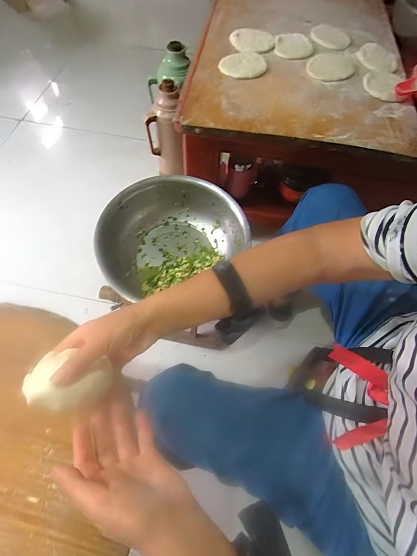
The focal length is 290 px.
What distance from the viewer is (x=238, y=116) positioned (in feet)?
2.004

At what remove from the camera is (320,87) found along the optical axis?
0.667 meters

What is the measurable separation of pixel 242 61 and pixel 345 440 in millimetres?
800

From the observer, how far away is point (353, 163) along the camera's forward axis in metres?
0.634

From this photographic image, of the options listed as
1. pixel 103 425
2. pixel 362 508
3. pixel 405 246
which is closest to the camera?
pixel 405 246

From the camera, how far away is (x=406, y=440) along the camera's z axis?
0.904 feet

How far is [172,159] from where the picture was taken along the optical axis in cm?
108.9

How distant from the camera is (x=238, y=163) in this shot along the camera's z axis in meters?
0.810

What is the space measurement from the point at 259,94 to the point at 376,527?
2.588 ft

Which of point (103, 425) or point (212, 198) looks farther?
point (212, 198)

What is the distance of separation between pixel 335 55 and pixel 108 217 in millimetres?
697

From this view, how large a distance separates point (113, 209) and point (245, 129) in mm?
337

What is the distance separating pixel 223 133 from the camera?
61.1 cm

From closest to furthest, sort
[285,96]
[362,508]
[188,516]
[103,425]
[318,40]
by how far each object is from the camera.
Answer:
1. [188,516]
2. [103,425]
3. [362,508]
4. [285,96]
5. [318,40]

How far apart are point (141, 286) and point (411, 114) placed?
73.7cm

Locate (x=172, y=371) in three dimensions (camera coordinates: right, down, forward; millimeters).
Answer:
(-53, 137, 417)

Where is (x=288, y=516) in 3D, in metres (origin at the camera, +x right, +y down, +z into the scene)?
(0.108, 0.321, 0.384)

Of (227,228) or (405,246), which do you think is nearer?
(405,246)

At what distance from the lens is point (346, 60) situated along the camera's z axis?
722 mm

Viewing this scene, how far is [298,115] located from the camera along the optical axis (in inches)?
24.20

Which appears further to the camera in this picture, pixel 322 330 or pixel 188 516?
pixel 322 330

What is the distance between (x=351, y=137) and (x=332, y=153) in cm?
4.4

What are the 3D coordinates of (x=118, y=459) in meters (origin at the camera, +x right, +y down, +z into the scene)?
(-0.094, 0.188, 0.296)
